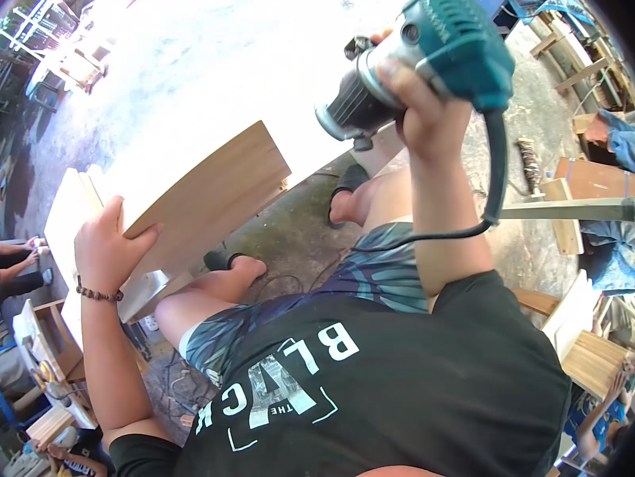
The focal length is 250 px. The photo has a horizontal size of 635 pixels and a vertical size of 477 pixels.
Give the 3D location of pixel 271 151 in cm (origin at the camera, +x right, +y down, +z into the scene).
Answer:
(-6.3, -12.1, 32.1)

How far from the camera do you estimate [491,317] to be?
18.7 centimetres

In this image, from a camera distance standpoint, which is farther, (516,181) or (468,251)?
(516,181)

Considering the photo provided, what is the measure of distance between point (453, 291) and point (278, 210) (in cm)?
84.6

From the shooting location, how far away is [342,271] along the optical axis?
506mm

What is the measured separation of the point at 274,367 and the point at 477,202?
1181 mm

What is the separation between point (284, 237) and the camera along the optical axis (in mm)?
1033

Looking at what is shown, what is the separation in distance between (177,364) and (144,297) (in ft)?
2.685

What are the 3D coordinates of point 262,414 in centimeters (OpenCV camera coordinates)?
(-5.2, 17.6, 19.3)

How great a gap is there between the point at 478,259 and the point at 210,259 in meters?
0.965

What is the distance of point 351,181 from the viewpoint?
929mm

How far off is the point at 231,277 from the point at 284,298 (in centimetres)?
33.4

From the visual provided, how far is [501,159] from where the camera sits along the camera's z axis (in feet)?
0.392

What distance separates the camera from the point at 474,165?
3.236 feet

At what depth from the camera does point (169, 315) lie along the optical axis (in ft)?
1.699

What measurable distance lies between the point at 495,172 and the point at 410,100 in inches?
2.96

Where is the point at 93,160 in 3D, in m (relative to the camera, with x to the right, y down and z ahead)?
(-1.454, -0.539, 1.034)

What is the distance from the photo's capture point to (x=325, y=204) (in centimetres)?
101.5

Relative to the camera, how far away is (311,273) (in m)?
1.031
